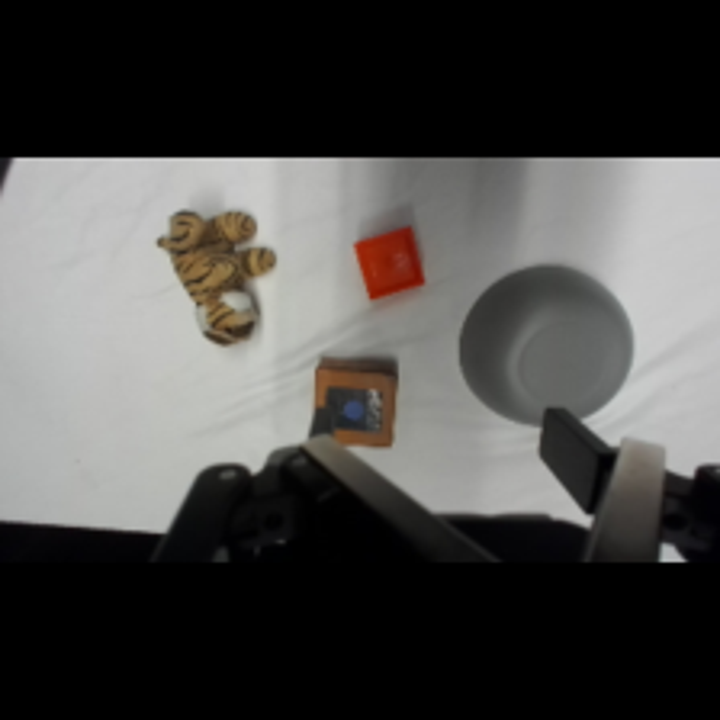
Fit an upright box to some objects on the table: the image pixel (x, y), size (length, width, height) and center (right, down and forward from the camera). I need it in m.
- gray bowl: [541, 339], [0.156, 0.147, 0.067], [0.183, -0.017, 0.398] m
- tiger plush toy: [210, 268], [0.135, 0.089, 0.062], [-0.136, -0.091, 0.404] m
- brown box: [332, 374], [0.094, 0.088, 0.036], [-0.003, 0.047, 0.444] m

